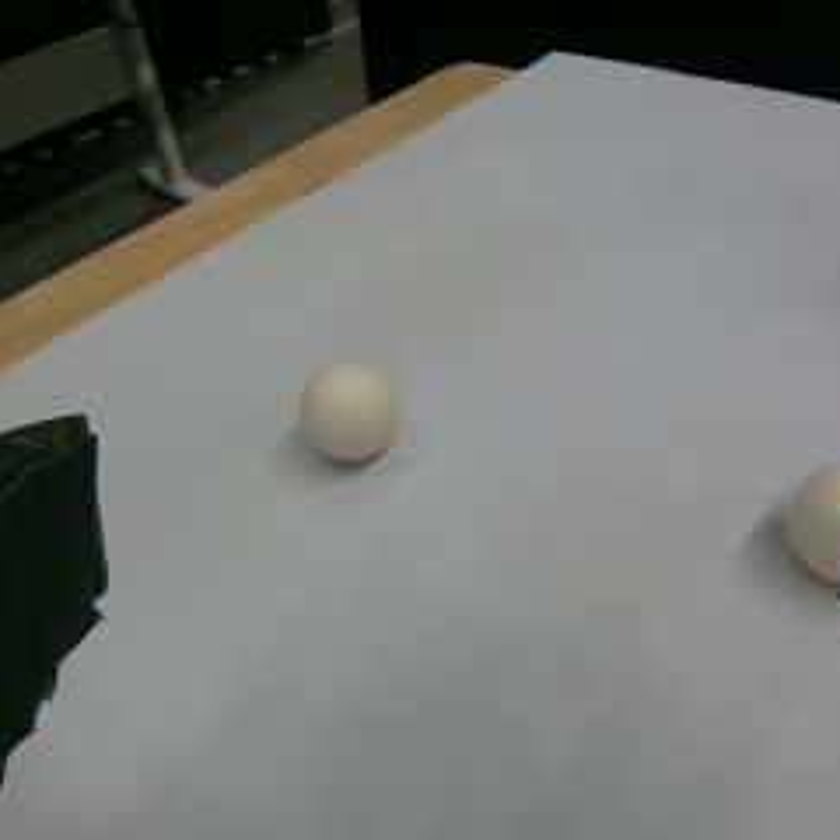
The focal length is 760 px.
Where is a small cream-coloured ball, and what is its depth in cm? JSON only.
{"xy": [348, 404], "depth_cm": 29.1}
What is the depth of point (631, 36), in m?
1.005
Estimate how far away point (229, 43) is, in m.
2.403
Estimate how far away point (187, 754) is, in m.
0.230
